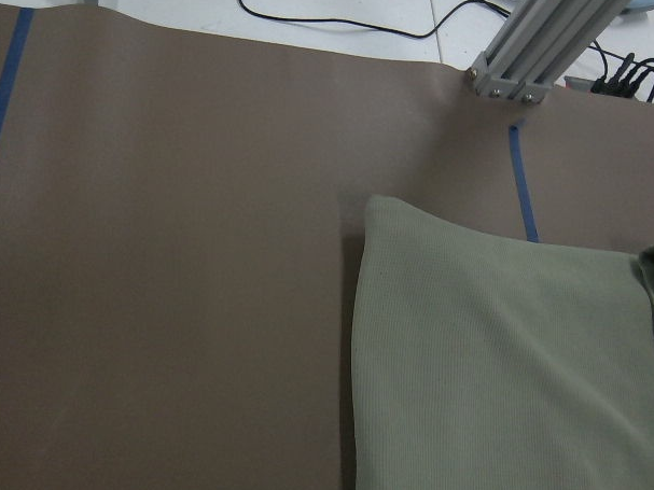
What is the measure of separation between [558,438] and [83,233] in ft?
1.11

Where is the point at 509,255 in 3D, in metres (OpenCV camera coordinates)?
(0.138, 0.008, 0.382)

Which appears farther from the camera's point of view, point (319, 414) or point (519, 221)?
point (519, 221)

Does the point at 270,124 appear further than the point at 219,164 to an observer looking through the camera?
Yes

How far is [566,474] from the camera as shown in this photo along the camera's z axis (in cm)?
32.6

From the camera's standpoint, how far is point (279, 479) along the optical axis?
28.6 centimetres

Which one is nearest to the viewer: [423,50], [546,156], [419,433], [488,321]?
[419,433]

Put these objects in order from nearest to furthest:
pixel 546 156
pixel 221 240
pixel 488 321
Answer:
1. pixel 221 240
2. pixel 488 321
3. pixel 546 156

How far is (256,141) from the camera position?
373mm

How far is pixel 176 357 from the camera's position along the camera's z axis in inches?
11.76

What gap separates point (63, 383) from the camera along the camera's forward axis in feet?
0.91

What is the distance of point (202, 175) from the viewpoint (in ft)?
1.15

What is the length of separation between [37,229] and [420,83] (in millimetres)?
320

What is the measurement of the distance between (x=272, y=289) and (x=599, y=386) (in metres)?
0.24

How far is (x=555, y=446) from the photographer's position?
1.091 ft

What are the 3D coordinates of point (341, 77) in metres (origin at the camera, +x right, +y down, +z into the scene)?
(0.012, -0.140, 0.419)

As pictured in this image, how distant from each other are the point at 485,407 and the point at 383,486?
0.09 metres

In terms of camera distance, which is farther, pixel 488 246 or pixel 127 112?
pixel 488 246

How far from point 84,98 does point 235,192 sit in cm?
12.6

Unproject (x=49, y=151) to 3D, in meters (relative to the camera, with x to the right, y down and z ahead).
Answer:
(-0.184, -0.062, 0.330)

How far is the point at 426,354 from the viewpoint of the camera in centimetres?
33.4

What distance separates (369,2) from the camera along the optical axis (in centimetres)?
61.5

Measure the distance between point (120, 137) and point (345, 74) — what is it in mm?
188
